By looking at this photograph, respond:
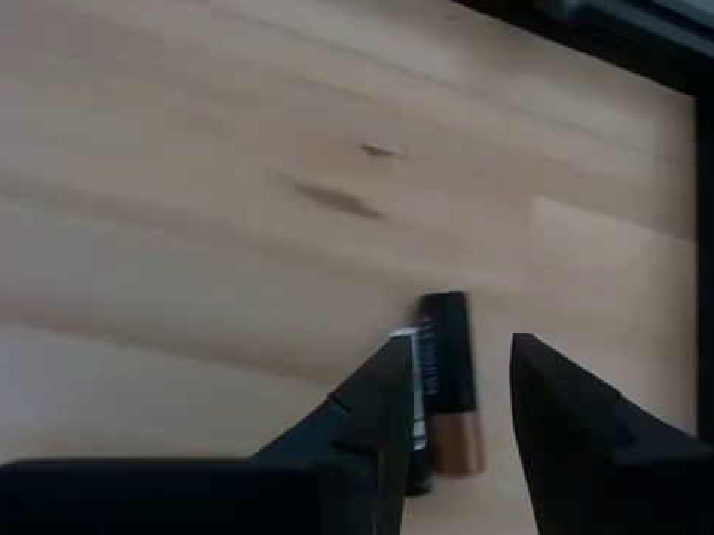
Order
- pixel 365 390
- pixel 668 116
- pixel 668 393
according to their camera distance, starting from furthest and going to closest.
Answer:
pixel 668 116 > pixel 668 393 > pixel 365 390

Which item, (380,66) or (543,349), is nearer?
(543,349)

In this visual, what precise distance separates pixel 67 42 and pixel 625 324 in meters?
0.19

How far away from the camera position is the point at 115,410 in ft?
0.40

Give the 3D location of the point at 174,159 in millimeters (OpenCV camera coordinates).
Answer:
(-49, -29, 136)

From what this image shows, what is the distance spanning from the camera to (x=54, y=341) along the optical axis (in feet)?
0.40

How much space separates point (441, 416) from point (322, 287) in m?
0.05

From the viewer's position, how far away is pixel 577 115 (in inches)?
6.66

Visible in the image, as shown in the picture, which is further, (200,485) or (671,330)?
(671,330)

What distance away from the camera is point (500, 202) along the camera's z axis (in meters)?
0.15

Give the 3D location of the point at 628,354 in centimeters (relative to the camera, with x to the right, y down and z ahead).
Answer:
(9.1, 2.9, 15.3)

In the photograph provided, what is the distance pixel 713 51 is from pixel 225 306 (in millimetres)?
193

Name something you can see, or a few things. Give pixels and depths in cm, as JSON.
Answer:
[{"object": "battery", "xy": [445, 382], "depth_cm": 12.7}]

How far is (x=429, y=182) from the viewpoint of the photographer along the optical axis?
0.15 metres

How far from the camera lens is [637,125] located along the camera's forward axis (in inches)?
6.87

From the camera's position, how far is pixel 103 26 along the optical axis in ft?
0.46

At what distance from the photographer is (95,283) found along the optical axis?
0.412ft

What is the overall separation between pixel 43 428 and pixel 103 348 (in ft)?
0.07
